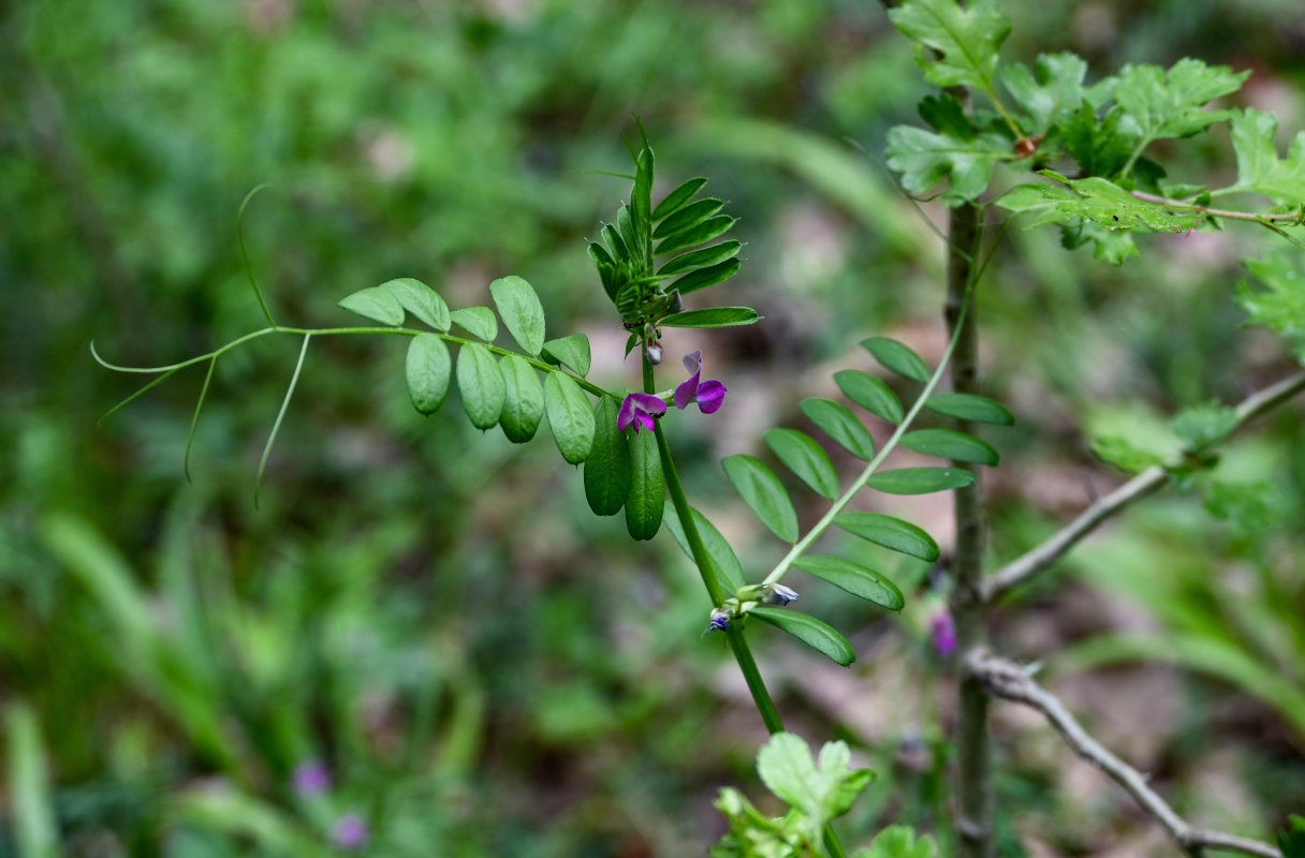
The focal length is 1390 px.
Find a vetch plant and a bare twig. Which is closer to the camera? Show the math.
Vetch plant: pixel (641, 415), depth: about 19.3 cm
Bare twig: pixel (1100, 756), depth: about 23.0 cm
Compare the depths: 19.3 < 23.0
Closer: vetch plant
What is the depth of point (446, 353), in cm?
19.2
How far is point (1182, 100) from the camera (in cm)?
21.5
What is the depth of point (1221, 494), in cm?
25.1
